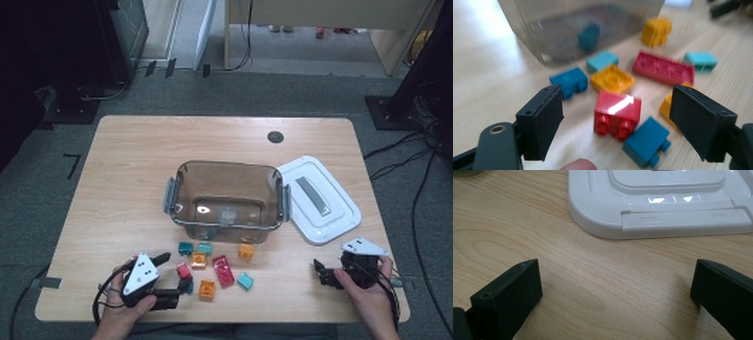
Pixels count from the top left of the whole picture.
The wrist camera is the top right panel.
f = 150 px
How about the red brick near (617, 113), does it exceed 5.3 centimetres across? no
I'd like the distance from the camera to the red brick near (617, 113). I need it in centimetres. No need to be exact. Roughly 11 centimetres from the viewpoint.
